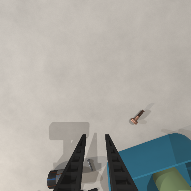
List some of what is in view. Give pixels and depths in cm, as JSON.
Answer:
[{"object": "cylinder", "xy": [170, 180], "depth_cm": 22.7}, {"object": "bolt", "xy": [136, 117], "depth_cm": 23.4}, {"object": "bin", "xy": [157, 160], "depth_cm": 20.6}]

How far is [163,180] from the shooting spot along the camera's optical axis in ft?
0.774

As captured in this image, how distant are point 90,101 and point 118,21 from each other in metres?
0.150

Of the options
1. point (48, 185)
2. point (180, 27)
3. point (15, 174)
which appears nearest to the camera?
point (180, 27)

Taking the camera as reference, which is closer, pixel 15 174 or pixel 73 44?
pixel 73 44

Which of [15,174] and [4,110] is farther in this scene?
[15,174]

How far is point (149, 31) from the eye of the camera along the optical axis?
0.689 ft

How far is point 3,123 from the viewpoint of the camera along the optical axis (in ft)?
0.838

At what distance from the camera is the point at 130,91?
234 mm

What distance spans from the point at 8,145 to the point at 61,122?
0.435ft

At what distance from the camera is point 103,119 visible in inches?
9.73

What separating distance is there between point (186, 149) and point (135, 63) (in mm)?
169

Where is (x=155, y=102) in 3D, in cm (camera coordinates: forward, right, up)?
(23.7, 11.7, -1.4)

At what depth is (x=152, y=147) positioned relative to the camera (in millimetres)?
234

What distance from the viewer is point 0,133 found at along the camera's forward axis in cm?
26.0

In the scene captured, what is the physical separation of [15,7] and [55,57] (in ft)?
0.341

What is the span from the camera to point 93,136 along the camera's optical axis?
0.256 metres

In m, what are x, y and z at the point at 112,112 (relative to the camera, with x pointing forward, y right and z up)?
(0.244, 0.033, -0.035)
